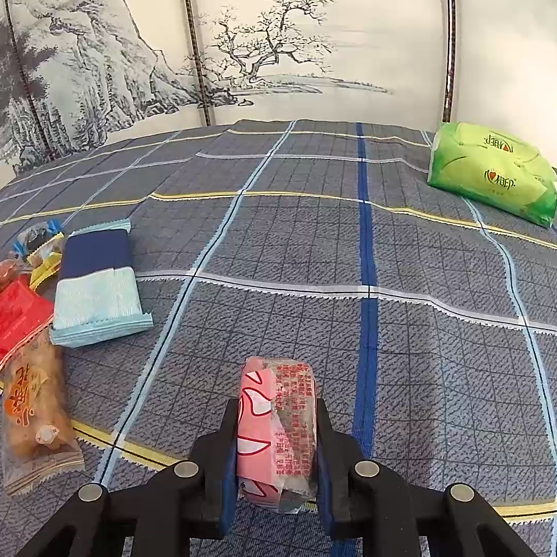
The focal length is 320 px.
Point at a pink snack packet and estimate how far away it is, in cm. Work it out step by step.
Position in the image: (276, 406)
Edges: (237, 434), (315, 434)
Size in the image = 315 - 237 = 78 px
Physical size ≈ 2.4 cm
Depth = focal length × physical size / size in the image = 320 × 2.4 / 78 = 9.8 cm
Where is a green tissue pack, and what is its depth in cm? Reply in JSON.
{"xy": [480, 163], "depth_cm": 21.3}
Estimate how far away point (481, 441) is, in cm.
11.0
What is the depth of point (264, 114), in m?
0.548
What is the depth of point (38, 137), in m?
0.596
